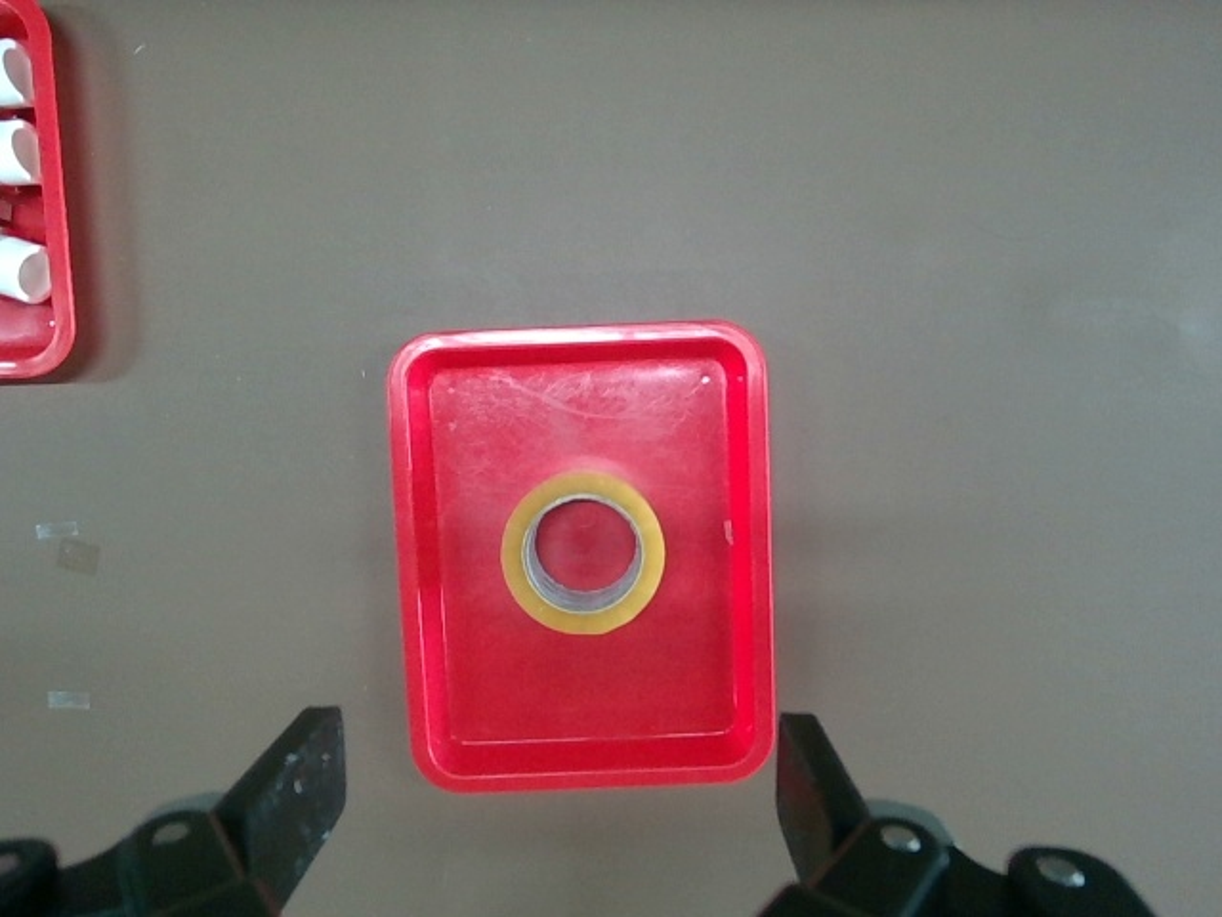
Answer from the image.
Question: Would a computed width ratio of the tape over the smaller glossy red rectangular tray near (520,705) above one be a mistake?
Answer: yes

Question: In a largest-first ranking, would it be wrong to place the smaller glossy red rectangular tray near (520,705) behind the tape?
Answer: yes

